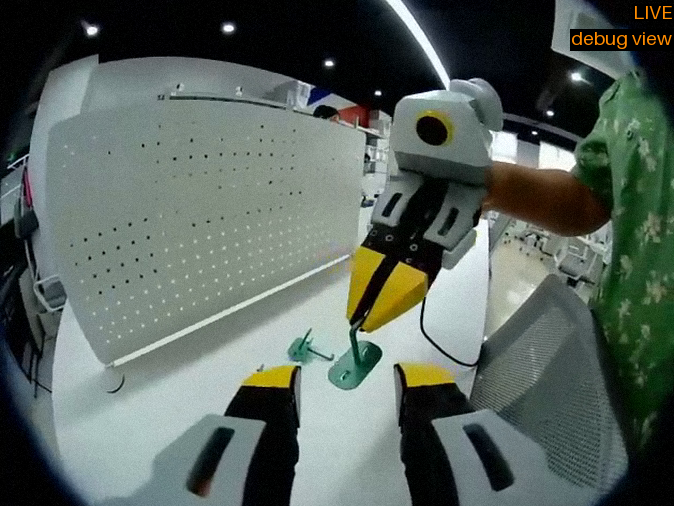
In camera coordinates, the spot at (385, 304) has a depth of 12.5 cm.
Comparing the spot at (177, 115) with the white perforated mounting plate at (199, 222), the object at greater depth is the white perforated mounting plate at (199, 222).
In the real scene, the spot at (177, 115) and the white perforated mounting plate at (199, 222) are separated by 17.2 cm, point to point.
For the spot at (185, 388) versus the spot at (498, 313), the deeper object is the spot at (498, 313).
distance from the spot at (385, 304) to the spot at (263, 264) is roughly 35.3 cm
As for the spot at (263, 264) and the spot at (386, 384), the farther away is the spot at (263, 264).
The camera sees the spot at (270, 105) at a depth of 218.3 cm.
